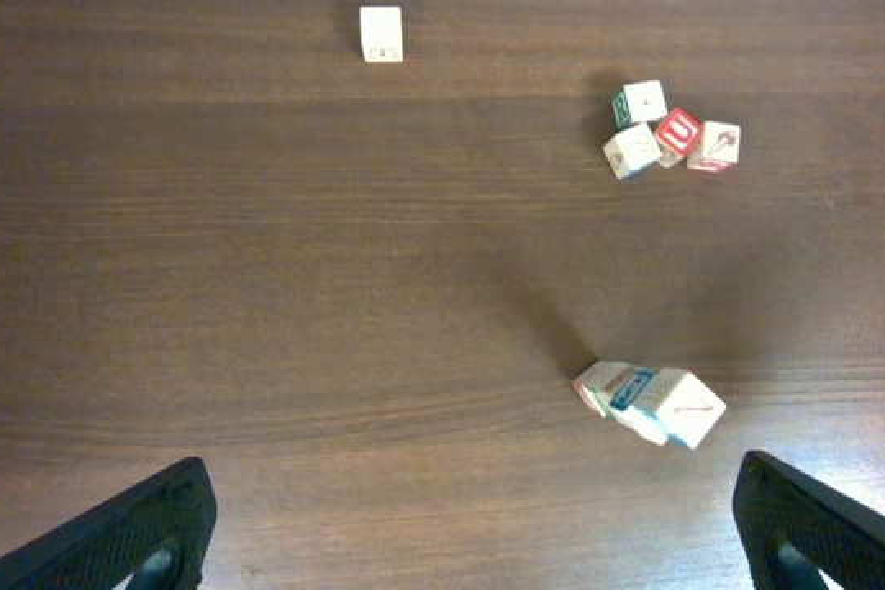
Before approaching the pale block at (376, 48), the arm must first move 7.9 cm to the left and 6.4 cm up.
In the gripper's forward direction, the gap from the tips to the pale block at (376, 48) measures 38.1 cm.
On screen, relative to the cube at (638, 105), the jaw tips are lower.
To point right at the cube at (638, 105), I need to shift 12.7 cm to the right and 2.3 cm up.
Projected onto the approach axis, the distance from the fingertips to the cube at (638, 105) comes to 37.5 cm.
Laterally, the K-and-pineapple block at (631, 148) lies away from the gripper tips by 12.1 cm to the right.
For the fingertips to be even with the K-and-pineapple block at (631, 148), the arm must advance 35.7 cm.
